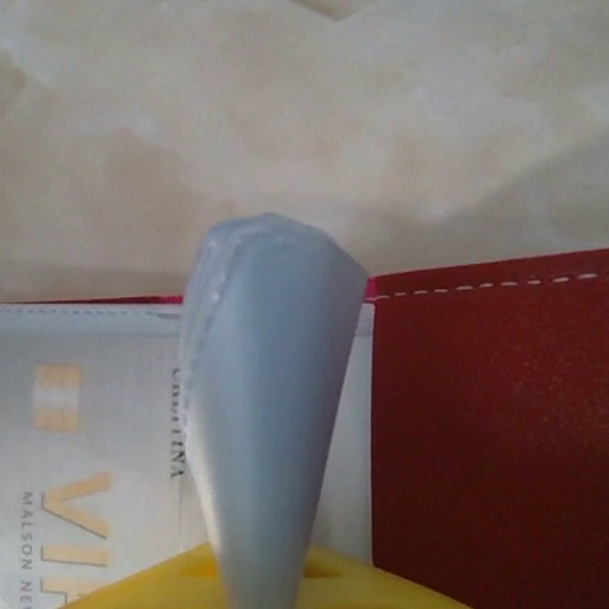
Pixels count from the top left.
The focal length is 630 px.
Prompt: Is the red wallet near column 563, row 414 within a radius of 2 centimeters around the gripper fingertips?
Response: No

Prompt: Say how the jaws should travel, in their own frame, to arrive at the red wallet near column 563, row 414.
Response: Right 4.5 centimeters, up 2.3 centimeters and forward 0.8 centimeters

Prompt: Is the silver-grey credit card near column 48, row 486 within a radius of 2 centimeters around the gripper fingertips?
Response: No

